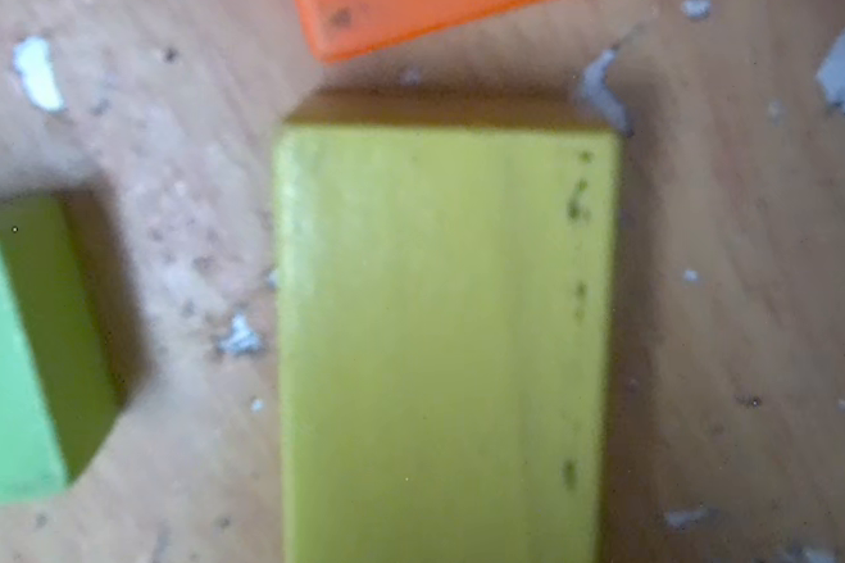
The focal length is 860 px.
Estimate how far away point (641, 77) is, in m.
0.083
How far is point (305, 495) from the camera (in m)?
0.079
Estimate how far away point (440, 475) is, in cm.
7.8
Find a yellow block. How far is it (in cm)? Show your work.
Location: (469, 527)
Opposite edges: (285, 523), (598, 523)
Size in the image = 598 - 285 = 313 px
True size ≈ 2.9 cm
Distance from the camera = focal length × true size / size in the image = 860 × 2.9 / 313 = 8.0 cm
